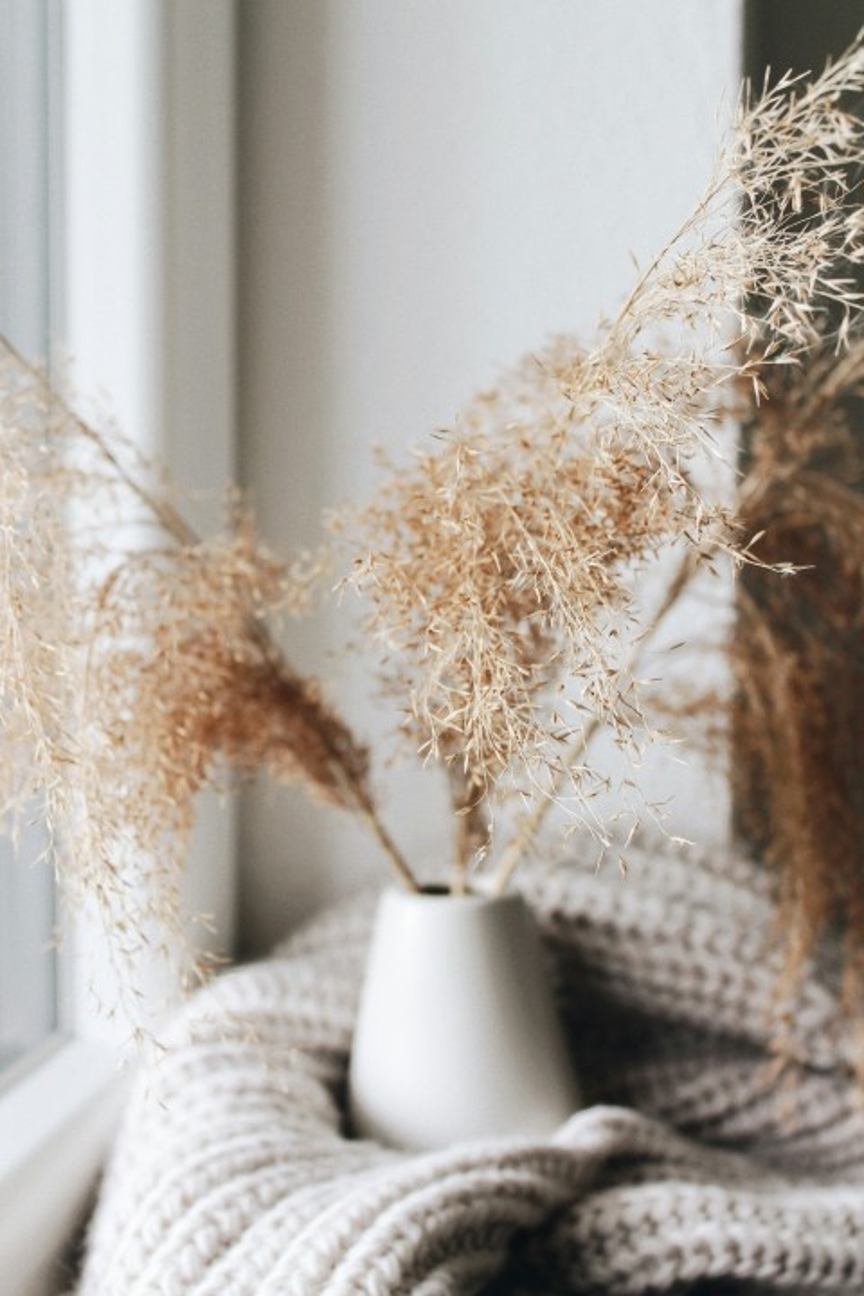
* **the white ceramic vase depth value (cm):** 98.1
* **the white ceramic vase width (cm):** 12.0
